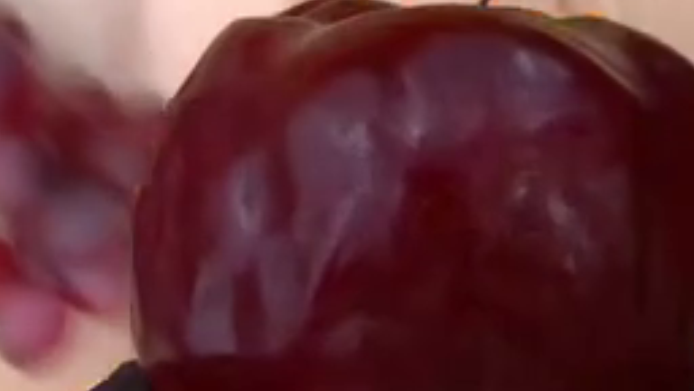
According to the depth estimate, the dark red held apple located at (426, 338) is 0.08 metres from the camera.
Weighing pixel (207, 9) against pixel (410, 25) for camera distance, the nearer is pixel (410, 25).
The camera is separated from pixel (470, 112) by 0.07 metres.
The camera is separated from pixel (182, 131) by 0.09 metres.
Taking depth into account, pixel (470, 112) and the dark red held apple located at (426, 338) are 0.02 metres apart.
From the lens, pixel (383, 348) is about 0.08 metres away.
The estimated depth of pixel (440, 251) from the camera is 0.07 metres.
